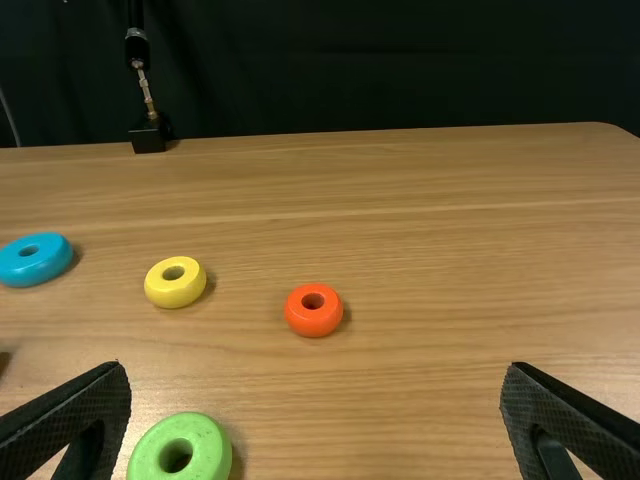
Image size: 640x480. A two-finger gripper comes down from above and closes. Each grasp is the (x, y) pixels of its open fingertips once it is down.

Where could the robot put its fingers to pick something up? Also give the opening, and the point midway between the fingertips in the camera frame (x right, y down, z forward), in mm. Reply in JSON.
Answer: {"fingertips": [[135, 303], [218, 274]], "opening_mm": 70, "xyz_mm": [-113, 39, 325]}

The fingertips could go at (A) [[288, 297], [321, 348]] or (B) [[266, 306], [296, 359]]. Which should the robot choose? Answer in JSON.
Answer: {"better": "A", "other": "slips"}

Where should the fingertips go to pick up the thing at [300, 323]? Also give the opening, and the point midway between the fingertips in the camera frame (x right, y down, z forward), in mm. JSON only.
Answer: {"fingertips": [[271, 319], [357, 315]], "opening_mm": 65, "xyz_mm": [1, 57, 294]}

